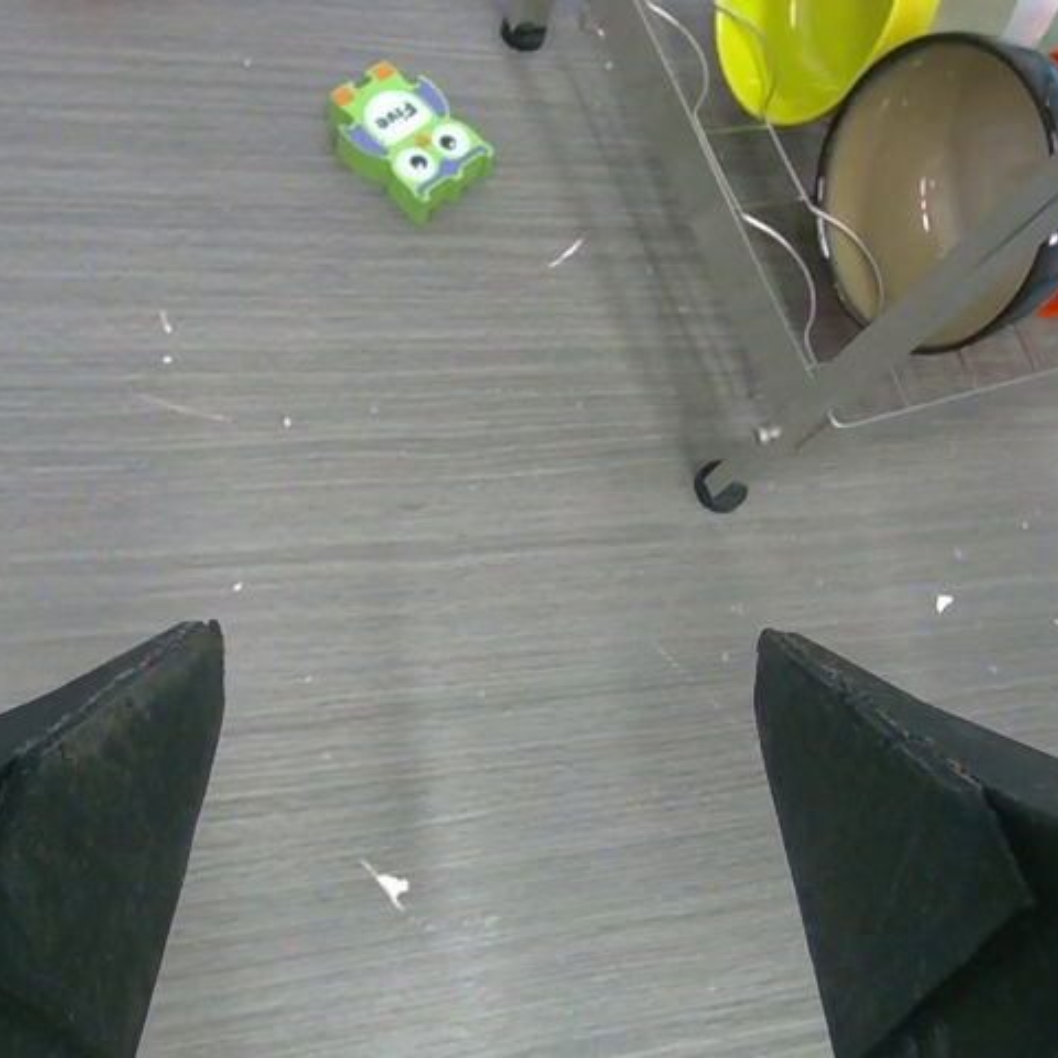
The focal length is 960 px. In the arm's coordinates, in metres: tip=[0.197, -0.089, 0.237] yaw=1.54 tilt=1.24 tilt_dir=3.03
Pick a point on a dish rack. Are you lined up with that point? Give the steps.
Dish rack: at (843, 380)
Going straight down, the gripper lands at: (352, 789)
Offset right in the image ≈ 0.150 m
Offset up in the image ≈ 0.131 m
Image right, in the arm's axes = (cos(yaw), sin(yaw)) = (cos(1.54), sin(1.54)) = (0.031, 1.000)
Image up, in the arm's axes = (-sin(yaw), cos(yaw)) = (-1.000, 0.031)
Move = offset right × image right + offset up × image up = 0.150 × (0.031, 1.000) + 0.131 × (-1.000, 0.031) = (-0.126, 0.154) m
Target = tip + move = (0.197, -0.089) + (-0.126, 0.154) = (0.071, 0.065) m
Distance to move = √((-0.126)² + 0.154²) = 0.199 m
Lined up (within 0.02 m)? 0.199 ≥ 0.02, so no
